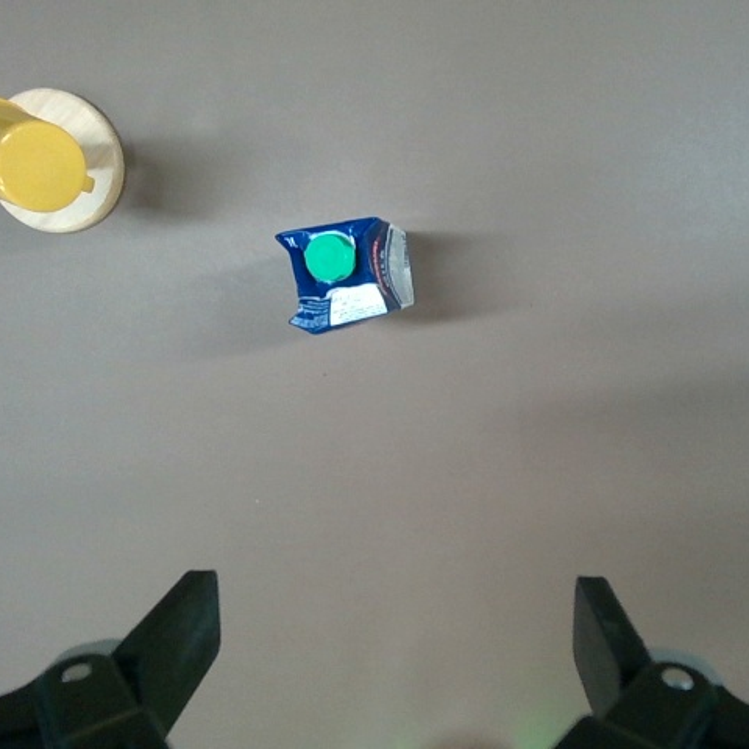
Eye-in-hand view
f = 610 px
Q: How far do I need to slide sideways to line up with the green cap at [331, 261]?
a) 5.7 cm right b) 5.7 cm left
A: b
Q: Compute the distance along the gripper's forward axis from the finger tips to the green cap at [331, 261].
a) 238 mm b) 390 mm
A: a
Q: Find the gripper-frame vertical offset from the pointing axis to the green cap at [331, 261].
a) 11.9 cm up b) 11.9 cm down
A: a
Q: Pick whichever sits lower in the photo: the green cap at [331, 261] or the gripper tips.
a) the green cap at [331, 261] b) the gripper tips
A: b
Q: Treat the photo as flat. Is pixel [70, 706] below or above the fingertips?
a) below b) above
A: a
